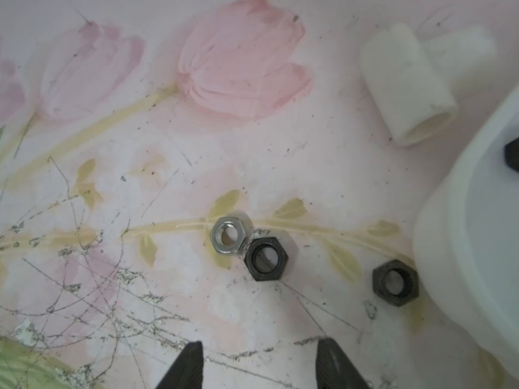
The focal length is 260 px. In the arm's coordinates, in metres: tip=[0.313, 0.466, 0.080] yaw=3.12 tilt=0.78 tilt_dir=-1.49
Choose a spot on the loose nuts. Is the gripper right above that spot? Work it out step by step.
Loose nuts: pixel (267, 258)
Spot straight below the gripper: (269, 334)
Error right in the image ≈ -0.001 m
Error up in the image ≈ 0.041 m
Image right, in the arm's axes = (cos(yaw), sin(yaw)) = (cos(3.12), sin(3.12)) = (-1.000, 0.022)
Image up, in the arm's axes = (-sin(yaw), cos(yaw)) = (-0.022, -1.000)
Move = error right * image right + error up * image up = -0.001 * (-1.000, 0.022) + 0.041 * (-0.022, -1.000) = (0.000, -0.041) m
Target = tip + move = (0.313, 0.466) + (0.000, -0.041) = (0.313, 0.425) m
Distance to move = sqrt(0.000^2 + (-0.041)^2) = 0.041 m
Lined up (within 0.02 m)? 0.041 >= 0.02, so no
